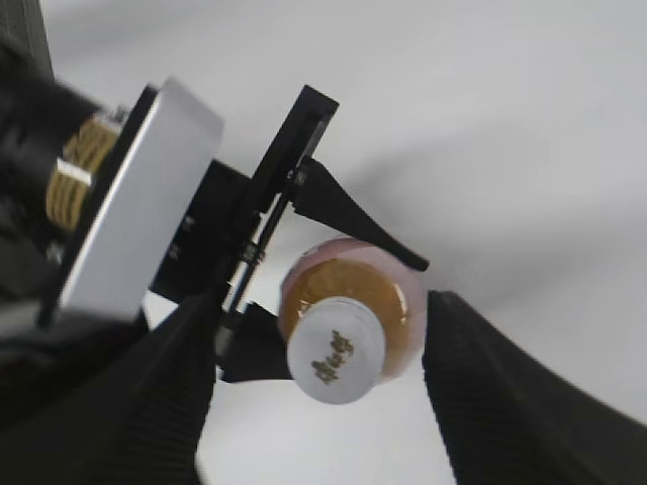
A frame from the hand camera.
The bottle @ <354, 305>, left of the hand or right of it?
right
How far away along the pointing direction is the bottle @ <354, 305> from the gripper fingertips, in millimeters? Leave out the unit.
32
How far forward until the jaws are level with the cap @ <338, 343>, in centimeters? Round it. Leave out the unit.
2
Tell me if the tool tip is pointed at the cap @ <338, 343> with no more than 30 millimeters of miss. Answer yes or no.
Yes
